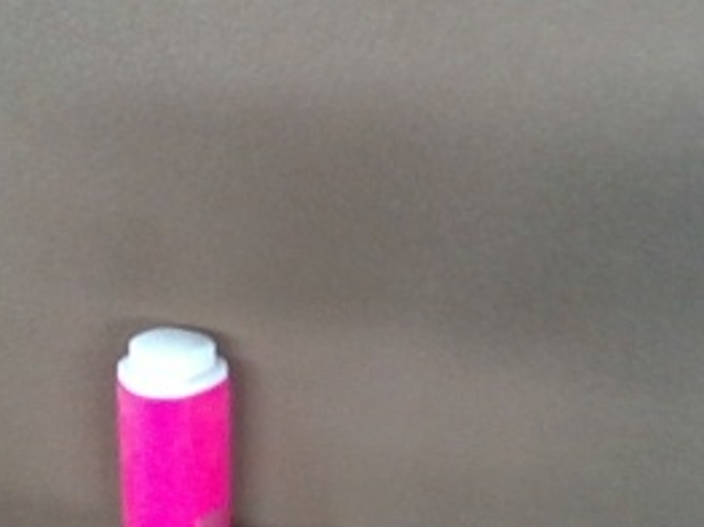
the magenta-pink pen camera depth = 0.14 m
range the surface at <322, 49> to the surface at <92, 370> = 0.06 m
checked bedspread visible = no
